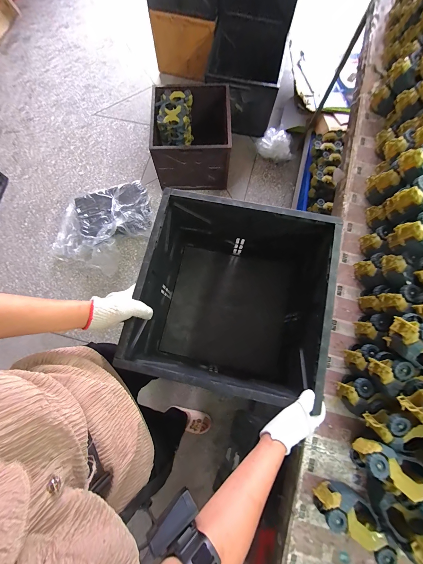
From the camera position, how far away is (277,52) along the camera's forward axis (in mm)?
1364

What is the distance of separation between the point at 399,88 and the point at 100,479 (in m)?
1.105

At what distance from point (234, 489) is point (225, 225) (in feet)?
1.887

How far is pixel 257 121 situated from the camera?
143.2 cm

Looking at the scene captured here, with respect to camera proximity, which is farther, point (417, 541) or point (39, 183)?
point (39, 183)

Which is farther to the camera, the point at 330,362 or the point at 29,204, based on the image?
the point at 29,204

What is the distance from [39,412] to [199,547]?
0.871 ft

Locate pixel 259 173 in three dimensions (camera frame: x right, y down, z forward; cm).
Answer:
(30.5, -69.2, 148.4)

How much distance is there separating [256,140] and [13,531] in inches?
68.35

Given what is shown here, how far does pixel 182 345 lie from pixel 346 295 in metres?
0.505

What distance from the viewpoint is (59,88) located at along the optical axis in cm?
171.1

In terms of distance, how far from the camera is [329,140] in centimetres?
127.6

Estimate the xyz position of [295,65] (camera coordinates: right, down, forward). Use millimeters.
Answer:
(521, -1360, 1492)

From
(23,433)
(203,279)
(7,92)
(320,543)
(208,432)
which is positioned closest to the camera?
(23,433)

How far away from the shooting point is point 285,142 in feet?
4.551

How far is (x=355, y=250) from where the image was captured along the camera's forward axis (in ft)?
2.072

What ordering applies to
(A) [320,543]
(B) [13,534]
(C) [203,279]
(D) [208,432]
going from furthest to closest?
(D) [208,432], (C) [203,279], (A) [320,543], (B) [13,534]

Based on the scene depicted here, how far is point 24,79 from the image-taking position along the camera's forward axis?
1.755 meters

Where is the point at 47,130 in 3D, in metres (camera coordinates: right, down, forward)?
(-1.153, -1.048, 1.570)

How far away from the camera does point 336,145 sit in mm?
1266

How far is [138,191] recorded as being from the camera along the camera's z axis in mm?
1314

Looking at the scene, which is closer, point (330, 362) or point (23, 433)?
point (23, 433)

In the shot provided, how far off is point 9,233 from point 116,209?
0.728m
